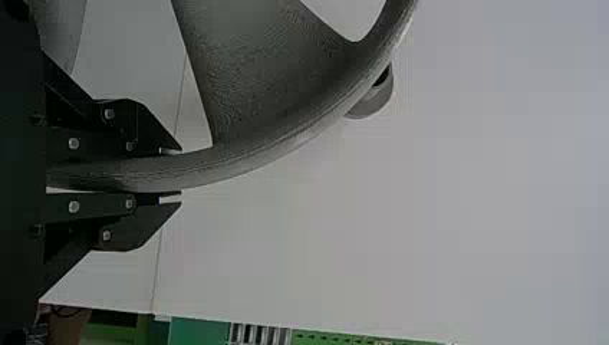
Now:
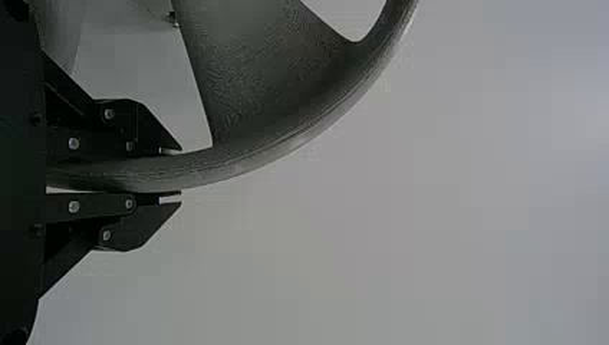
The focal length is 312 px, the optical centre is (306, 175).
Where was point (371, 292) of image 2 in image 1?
[476, 292]
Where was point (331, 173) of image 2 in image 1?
[447, 209]
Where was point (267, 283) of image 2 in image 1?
[405, 285]
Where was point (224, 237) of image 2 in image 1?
[377, 253]
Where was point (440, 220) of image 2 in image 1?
[526, 241]
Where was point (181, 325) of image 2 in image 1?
[351, 311]
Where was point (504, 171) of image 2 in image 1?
[577, 204]
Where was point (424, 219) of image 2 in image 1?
[514, 240]
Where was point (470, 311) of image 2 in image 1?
[551, 309]
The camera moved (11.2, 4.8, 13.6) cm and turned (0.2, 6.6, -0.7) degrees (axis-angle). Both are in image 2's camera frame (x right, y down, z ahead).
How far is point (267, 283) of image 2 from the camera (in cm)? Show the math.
In image 1: (405, 285)
Lens distortion: small
Corrected for the turn = (405, 285) rotated by (-0.2, -6.6, 0.7) degrees = (365, 284)
Disparity in x = 365 - 267 = 98 px
Pixels from centre = 365 - 306 = 59 px
Depth = (focal length * move right - pixels from centre * move ahead) / disparity = (312 * 11.2 - 59 * 13.6) / 98 = (3494.4 - 802.4) / 98 = 2692 / 98 = 27.5 cm
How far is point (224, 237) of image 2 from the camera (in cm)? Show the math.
In image 1: (377, 253)
Lens distortion: small
Corrected for the turn = (377, 253) rotated by (-0.2, -6.6, 0.7) degrees = (339, 253)
Disparity in x = 339 - 224 = 115 px
Pixels from centre = 339 - 306 = 33 px
Depth = (focal length * move right - pixels from centre * move ahead) / disparity = (312 * 11.2 - 33 * 13.6) / 115 = (3494.4 - 448.8) / 115 = 3045.6 / 115 = 26.5 cm
